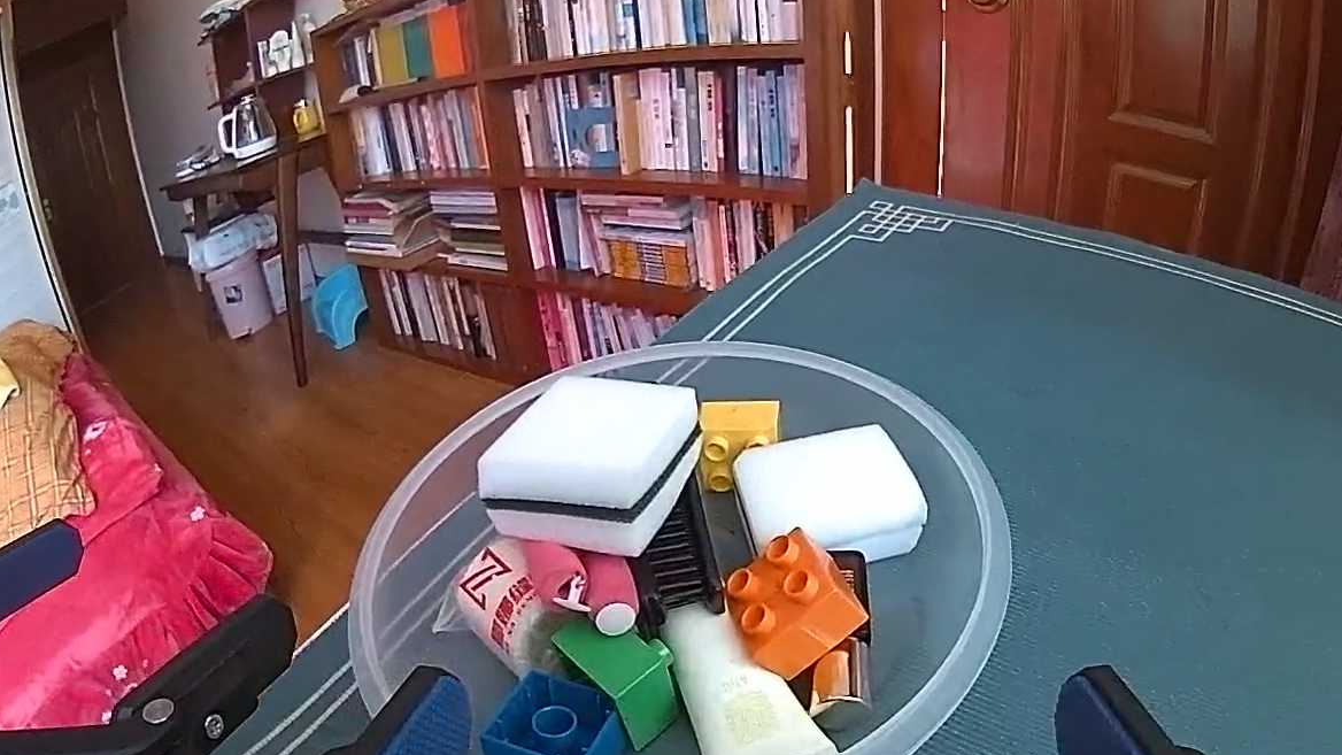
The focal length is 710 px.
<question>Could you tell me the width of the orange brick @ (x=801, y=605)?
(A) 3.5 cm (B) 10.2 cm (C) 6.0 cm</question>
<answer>(A) 3.5 cm</answer>
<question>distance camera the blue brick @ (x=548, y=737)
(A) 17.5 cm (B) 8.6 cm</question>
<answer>(A) 17.5 cm</answer>
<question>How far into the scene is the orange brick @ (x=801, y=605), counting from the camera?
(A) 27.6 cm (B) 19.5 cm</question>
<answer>(B) 19.5 cm</answer>
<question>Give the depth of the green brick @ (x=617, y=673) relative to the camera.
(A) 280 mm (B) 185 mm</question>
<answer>(B) 185 mm</answer>
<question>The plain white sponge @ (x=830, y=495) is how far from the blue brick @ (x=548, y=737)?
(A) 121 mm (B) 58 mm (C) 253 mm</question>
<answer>(A) 121 mm</answer>
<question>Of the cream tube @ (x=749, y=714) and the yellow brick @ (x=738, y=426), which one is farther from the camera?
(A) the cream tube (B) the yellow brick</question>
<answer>(B) the yellow brick</answer>
